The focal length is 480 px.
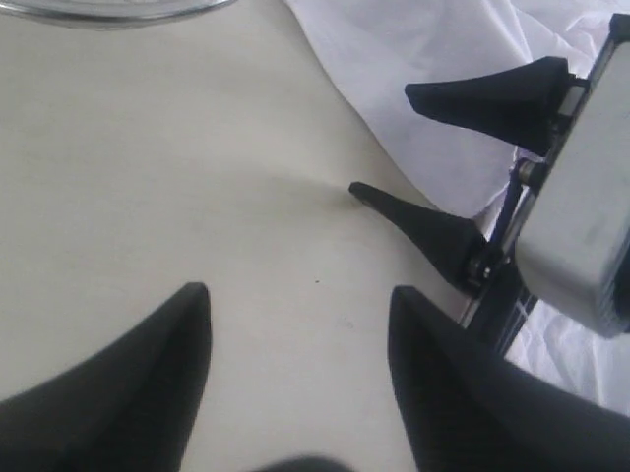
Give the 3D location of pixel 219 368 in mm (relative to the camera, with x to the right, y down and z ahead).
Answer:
(-39, 64, 202)

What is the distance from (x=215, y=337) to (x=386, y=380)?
0.084 metres

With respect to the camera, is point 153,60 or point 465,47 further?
point 465,47

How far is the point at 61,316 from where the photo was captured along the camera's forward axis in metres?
0.186

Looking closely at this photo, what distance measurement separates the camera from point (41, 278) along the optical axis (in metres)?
0.187

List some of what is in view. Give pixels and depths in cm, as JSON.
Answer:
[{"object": "T-shirt", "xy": [414, 59], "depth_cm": 28.6}]

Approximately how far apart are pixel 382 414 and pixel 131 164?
0.520ft

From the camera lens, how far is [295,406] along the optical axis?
21.0cm

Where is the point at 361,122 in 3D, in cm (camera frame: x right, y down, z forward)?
(2.6, -4.9, 26.1)

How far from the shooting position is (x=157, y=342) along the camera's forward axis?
0.085 metres

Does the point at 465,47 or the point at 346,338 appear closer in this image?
the point at 346,338

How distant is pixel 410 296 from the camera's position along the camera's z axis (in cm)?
10.9

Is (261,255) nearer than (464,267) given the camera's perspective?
No

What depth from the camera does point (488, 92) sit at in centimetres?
19.9

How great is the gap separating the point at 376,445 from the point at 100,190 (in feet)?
0.537

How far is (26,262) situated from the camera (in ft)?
0.611

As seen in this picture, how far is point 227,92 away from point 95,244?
9.3 cm

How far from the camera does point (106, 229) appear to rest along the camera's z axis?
0.655 ft
